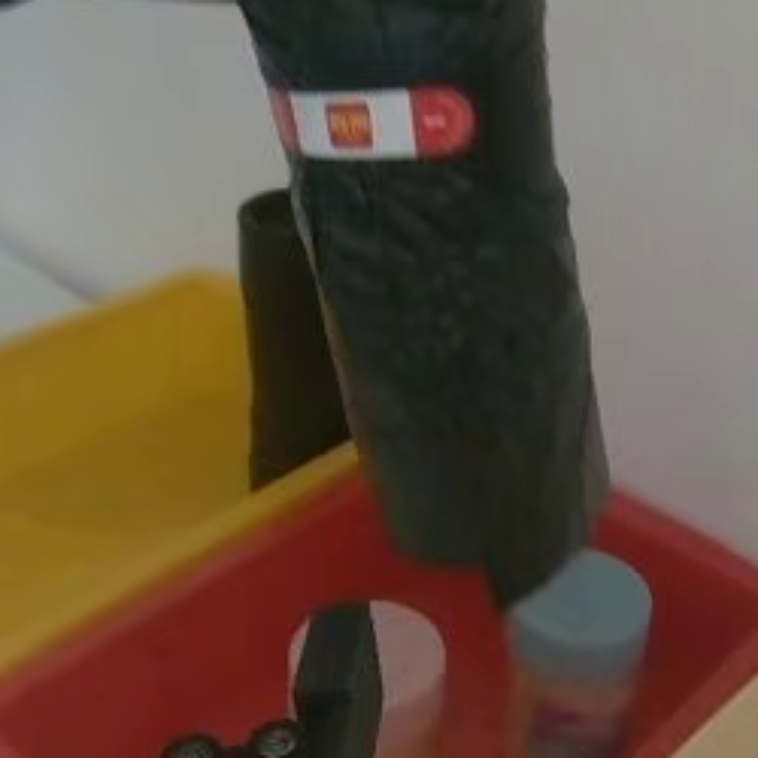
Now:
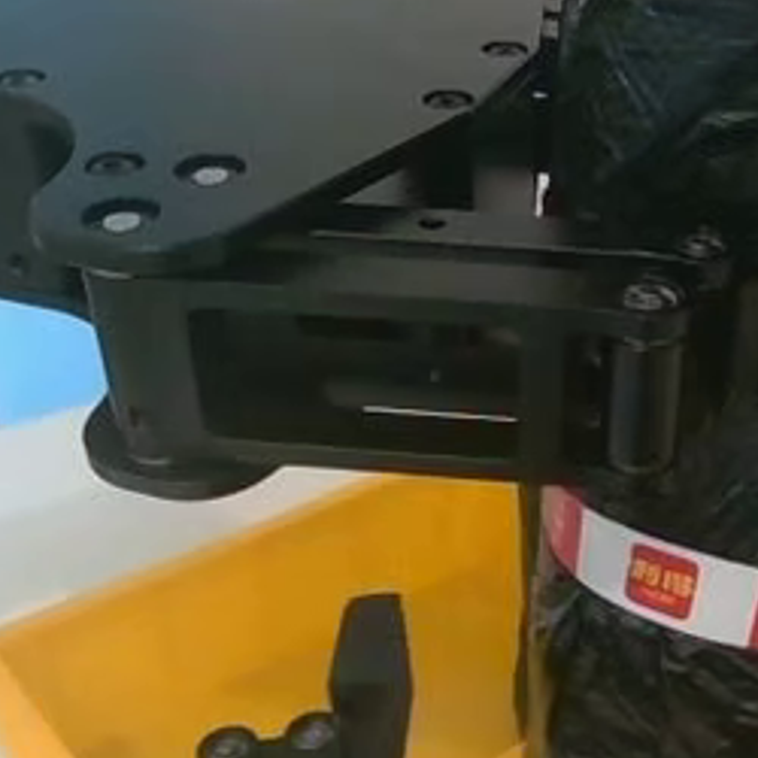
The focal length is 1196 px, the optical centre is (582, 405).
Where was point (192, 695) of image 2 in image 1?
out of view
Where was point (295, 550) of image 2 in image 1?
[33, 366]
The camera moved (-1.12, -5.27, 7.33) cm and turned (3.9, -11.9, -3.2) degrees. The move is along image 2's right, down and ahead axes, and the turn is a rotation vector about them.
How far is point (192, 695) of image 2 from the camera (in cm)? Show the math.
In image 1: out of view, so can't triangulate
Depth by eye ~ 49.5 cm
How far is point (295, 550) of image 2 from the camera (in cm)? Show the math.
In image 1: (33, 366)
Lens distortion: small
With the camera's turn undone = (33, 366) rotated by (-3.9, 11.9, 3.2) degrees = (312, 426)
Parallax in y = 426 - 550 = -124 px
Pixels from centre = 426 - 405 = 21 px
Depth = (focal length * move down - pixels from centre * move ahead) / parallax = (1196 * (-5.27) - 21 * 7.33) / (-124) = (-6302.92 - 153.93) / (-124) = -6456.85 / (-124) = 52.1 cm
